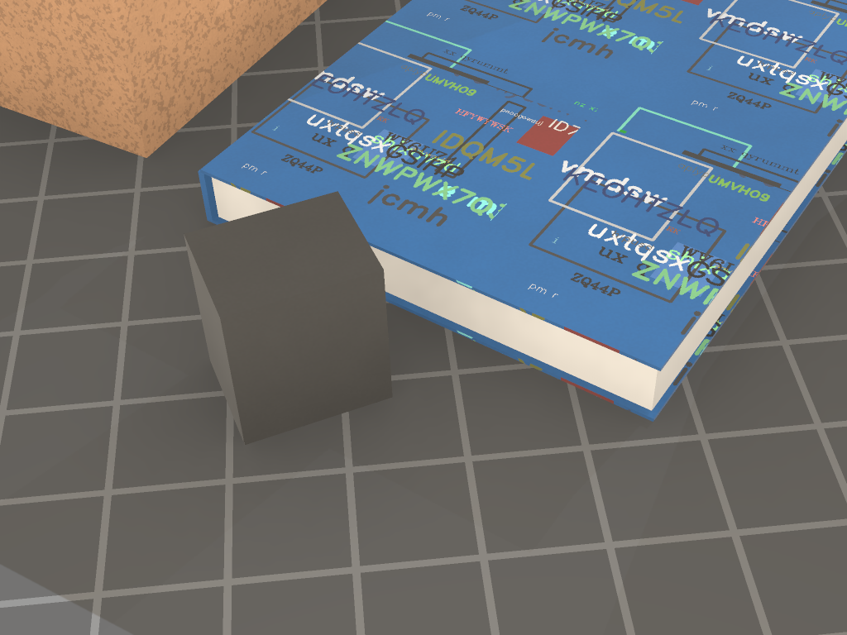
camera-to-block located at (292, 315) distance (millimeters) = 275
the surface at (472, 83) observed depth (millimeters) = 365
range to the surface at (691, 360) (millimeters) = 309
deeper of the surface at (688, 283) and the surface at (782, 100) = surface at (782, 100)
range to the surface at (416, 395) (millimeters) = 305
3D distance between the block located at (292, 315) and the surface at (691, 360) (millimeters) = 98
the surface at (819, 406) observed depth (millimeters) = 299
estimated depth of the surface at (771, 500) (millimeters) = 281
